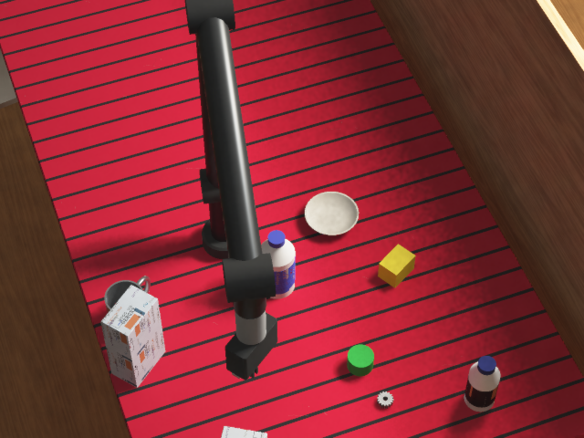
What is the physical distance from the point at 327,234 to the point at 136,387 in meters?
0.46

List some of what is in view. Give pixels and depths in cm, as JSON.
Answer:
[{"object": "box", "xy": [133, 336], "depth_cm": 226.8}, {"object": "bottle", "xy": [281, 262], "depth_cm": 240.8}]

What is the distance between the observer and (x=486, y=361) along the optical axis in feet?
7.47

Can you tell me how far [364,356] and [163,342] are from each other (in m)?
0.35

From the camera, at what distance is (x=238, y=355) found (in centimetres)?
204.6

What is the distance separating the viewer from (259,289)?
76.06 inches

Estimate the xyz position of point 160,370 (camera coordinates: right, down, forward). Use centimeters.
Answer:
(-23.1, 26.6, 240.5)

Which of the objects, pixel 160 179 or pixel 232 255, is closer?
pixel 232 255

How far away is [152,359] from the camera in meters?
2.39

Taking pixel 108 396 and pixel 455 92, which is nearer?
pixel 455 92

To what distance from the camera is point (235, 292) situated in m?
1.93

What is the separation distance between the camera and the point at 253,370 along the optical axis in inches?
82.39

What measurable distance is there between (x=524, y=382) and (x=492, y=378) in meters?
0.13

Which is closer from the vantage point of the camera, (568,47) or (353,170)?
(568,47)

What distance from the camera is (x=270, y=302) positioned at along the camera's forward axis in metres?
2.49

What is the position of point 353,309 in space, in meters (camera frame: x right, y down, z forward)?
(0.111, 0.164, 2.479)

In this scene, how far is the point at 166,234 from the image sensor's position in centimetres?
257.8

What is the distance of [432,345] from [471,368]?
138mm
